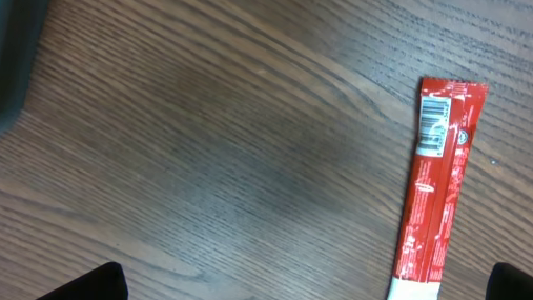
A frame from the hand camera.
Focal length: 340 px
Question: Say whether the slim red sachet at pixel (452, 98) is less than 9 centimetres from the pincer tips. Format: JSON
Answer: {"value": false}

